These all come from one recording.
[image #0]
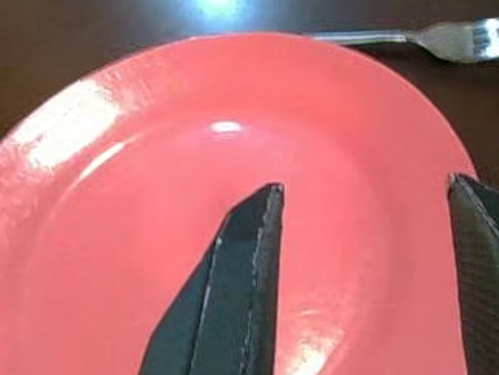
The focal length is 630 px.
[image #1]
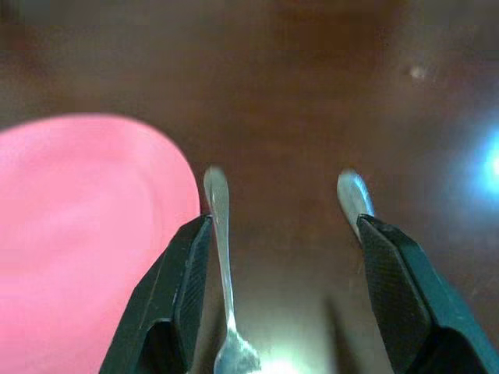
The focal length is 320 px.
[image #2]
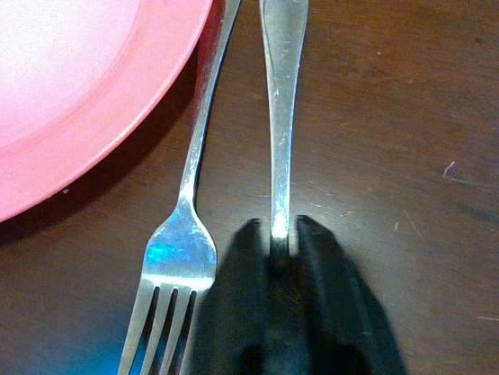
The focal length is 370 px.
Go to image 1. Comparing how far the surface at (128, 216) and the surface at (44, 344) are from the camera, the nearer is the surface at (44, 344).
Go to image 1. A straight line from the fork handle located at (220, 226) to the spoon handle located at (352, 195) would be 9 centimeters long.
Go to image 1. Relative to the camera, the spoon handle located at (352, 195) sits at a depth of 21 centimeters.
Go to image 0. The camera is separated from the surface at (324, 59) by 27 centimeters.
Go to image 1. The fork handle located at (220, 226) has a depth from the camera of 19 centimeters.
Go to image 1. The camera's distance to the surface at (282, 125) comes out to 25 centimeters.
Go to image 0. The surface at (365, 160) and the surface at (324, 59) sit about 5 centimeters from each other.
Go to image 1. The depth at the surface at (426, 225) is 19 centimeters.
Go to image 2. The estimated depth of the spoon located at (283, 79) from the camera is 12 centimeters.
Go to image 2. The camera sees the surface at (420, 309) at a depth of 10 centimeters.
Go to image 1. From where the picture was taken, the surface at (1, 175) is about 22 centimeters away.
